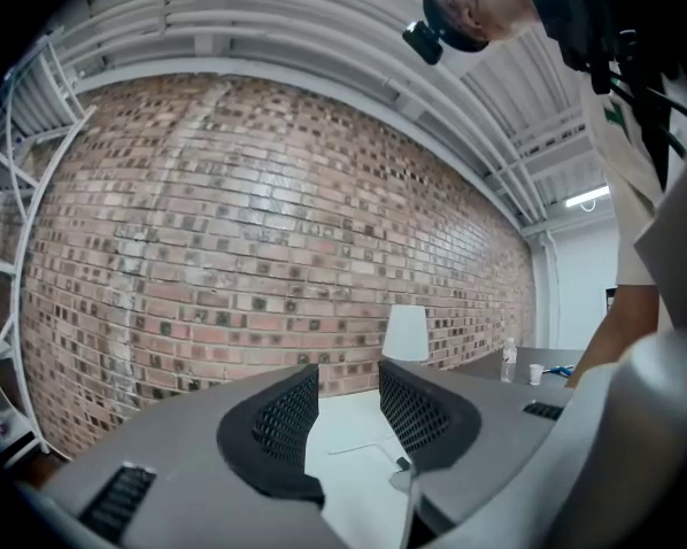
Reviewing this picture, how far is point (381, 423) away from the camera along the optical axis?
42.9cm

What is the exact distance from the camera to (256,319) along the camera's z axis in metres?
0.540

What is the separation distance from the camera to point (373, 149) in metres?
0.877

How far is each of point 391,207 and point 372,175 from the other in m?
0.199

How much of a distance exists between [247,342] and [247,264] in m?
0.263

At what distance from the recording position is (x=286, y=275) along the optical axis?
0.601 m

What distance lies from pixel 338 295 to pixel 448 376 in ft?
1.962

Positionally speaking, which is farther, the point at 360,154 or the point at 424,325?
the point at 360,154

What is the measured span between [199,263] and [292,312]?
36.1cm

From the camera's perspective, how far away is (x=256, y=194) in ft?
1.938

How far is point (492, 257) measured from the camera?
1337 mm

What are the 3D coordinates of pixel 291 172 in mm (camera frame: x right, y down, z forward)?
(-221, -426, 656)

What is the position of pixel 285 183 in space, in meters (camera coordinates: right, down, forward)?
(-0.236, -0.369, 0.641)

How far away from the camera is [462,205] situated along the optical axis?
1.215m

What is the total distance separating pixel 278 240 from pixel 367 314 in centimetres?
45.2

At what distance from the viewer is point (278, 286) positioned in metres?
0.585

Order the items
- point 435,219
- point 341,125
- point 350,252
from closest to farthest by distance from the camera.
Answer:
point 350,252, point 341,125, point 435,219

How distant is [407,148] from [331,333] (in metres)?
1.280

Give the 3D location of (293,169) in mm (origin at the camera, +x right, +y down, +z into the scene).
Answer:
(-214, -446, 662)

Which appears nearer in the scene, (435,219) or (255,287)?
(255,287)

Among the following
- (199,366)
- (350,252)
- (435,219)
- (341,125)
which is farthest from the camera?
(435,219)

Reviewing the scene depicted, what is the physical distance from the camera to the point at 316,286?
2.095 feet
